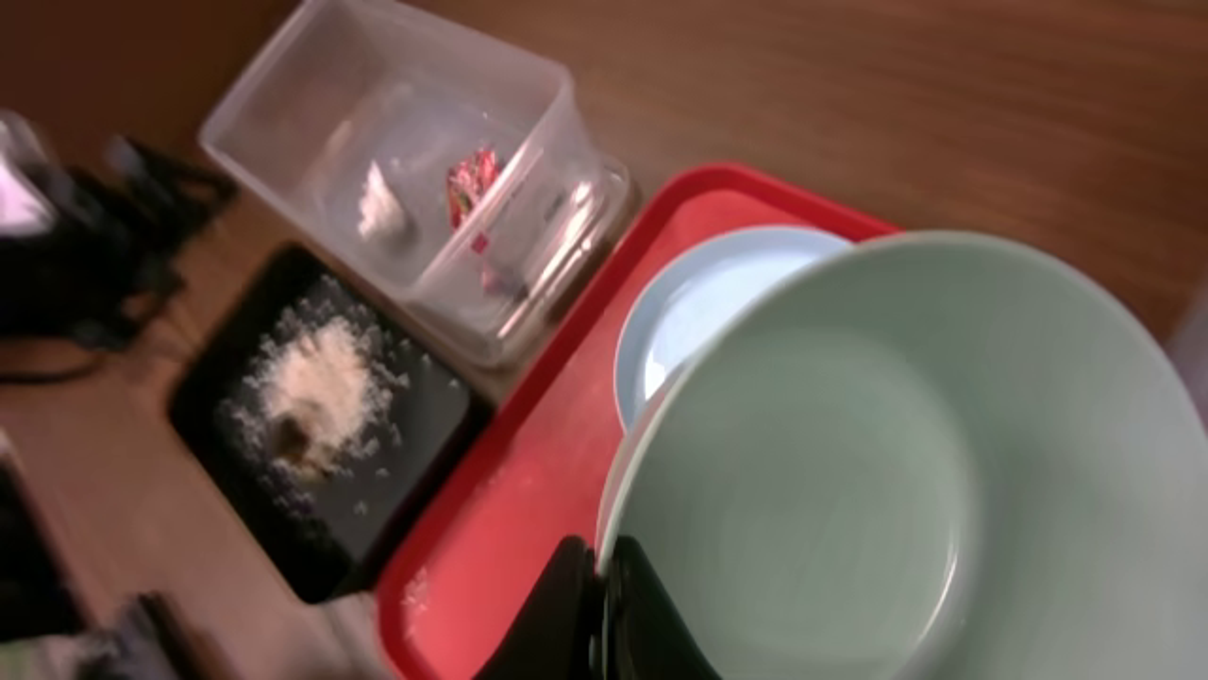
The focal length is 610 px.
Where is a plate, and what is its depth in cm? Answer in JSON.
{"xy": [714, 280], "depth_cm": 41.0}
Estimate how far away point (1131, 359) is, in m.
0.125
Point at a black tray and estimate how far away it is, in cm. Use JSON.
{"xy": [329, 526], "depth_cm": 45.3}
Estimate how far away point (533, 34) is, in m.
0.573
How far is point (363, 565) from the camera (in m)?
0.393
